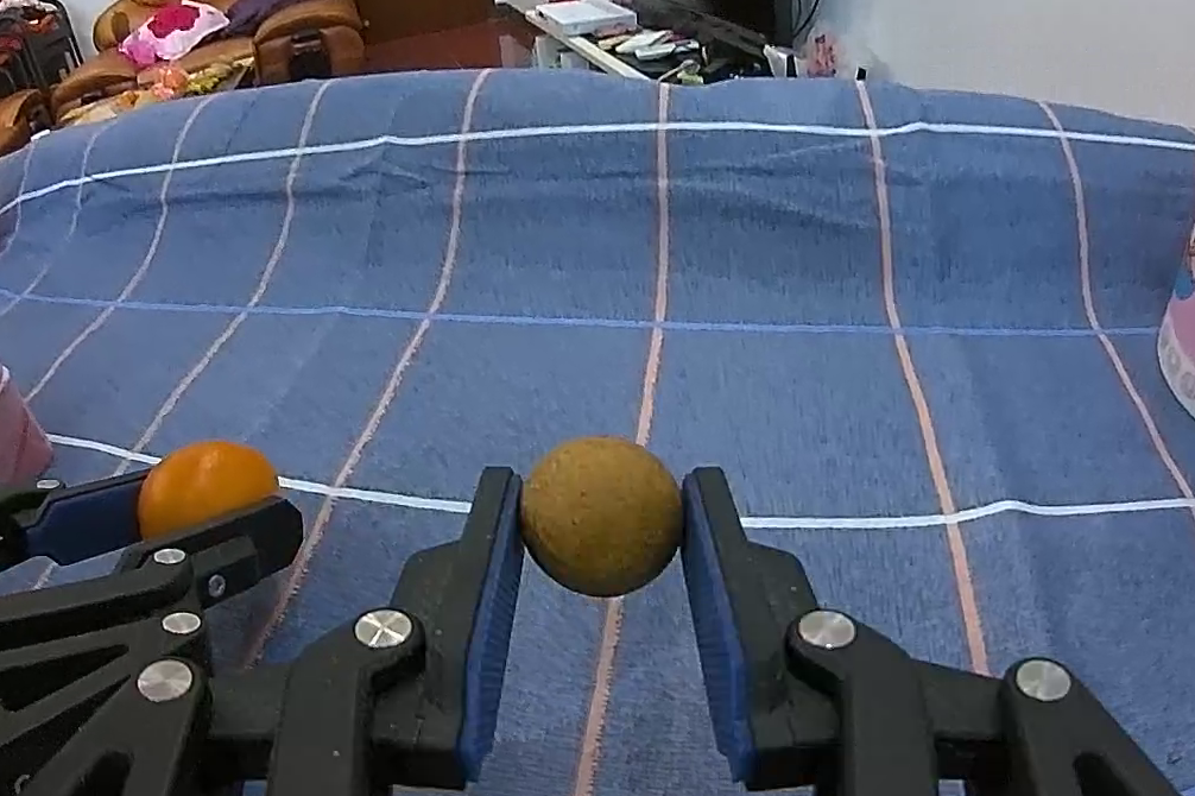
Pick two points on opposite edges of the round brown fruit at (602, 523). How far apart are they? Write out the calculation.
Real span: about 2.5 cm
Opposite edges: (602, 436), (602, 598)
Apparent span = 598 - 436 = 162 px
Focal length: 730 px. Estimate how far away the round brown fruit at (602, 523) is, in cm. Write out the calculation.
Depth = focal length * real span / apparent span = 730 * 2.5 / 162 = 11.3 cm
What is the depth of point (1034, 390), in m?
0.22
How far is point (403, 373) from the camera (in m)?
0.25
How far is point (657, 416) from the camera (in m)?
0.23
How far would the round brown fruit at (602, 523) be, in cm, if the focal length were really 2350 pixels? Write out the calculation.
Depth = focal length * real span / apparent span = 2350 * 2.5 / 162 = 36.3 cm
